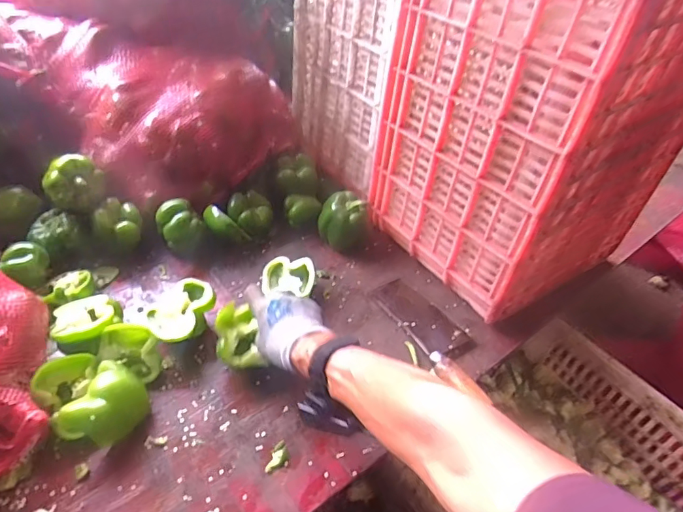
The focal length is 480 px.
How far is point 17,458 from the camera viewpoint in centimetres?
48.2

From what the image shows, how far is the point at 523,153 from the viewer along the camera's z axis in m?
0.606

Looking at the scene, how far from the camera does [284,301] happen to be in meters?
0.572

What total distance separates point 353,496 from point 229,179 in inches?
23.43

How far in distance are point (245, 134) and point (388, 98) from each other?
0.845 ft

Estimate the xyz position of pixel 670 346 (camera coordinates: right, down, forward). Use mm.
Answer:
(664, 183, 1005)

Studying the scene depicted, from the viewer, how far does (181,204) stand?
744 mm

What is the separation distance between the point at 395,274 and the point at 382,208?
0.383ft

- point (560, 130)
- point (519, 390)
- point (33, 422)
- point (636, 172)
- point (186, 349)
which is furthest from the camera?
point (519, 390)

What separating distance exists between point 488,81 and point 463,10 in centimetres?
9.3

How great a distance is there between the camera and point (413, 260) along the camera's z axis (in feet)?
2.661

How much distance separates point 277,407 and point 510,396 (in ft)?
1.447

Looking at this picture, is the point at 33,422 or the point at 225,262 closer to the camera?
the point at 33,422

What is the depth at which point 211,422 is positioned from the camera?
554mm

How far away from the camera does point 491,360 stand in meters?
0.696

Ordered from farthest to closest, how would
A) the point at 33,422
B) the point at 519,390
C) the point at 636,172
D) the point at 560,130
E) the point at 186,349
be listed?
1. the point at 519,390
2. the point at 636,172
3. the point at 186,349
4. the point at 560,130
5. the point at 33,422

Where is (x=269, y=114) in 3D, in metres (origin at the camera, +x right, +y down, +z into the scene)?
(-0.128, -0.251, 0.839)

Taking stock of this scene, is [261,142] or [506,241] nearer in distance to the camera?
[506,241]

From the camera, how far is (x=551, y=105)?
578 millimetres

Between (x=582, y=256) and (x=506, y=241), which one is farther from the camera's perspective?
(x=582, y=256)

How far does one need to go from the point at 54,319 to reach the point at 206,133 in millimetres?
372

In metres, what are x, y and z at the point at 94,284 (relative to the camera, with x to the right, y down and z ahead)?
(-0.363, 0.042, 0.680)

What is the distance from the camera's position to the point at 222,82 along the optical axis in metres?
0.781
